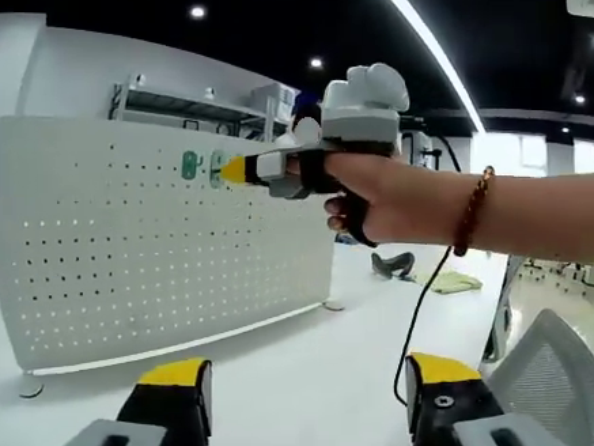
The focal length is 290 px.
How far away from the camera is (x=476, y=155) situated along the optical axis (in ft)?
16.040

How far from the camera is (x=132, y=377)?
0.337 metres

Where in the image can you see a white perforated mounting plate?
[132, 246]

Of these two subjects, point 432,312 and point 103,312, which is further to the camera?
point 432,312

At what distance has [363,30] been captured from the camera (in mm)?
2738

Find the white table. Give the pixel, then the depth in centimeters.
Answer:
[310,341], 52.5 centimeters

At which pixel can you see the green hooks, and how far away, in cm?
(190, 165), 42.9 cm

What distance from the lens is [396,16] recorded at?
7.748ft

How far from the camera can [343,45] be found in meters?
3.130

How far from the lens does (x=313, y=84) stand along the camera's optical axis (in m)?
4.112

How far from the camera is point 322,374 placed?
1.360 ft

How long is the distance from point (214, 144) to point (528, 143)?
6201 millimetres

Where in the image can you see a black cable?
(411, 329)

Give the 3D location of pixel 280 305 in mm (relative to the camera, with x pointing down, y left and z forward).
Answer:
(181, 36, 616)

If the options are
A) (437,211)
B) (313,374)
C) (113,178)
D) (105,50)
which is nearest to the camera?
(437,211)

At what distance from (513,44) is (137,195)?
384.6 cm

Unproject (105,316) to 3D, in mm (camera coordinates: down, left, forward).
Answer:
(139, 289, 346)

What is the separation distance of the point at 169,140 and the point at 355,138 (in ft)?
1.004

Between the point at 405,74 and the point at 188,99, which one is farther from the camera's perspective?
the point at 405,74

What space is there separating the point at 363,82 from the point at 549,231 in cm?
18.1

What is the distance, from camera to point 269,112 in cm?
282.0
